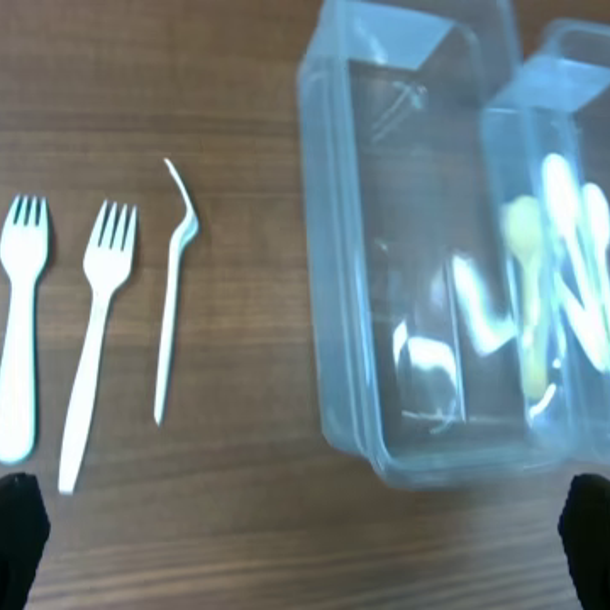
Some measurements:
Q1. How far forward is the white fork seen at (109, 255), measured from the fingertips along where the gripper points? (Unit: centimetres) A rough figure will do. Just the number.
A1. 25

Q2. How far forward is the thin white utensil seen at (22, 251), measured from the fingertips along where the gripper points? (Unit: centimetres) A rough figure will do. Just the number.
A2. 23

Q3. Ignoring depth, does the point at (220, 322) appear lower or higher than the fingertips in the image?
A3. higher

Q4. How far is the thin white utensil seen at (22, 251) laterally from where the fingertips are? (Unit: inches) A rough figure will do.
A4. 7 left

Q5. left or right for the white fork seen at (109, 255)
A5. left

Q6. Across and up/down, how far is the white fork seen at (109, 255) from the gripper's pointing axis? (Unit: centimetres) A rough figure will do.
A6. 12 left, 5 down

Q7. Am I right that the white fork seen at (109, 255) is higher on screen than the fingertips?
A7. yes

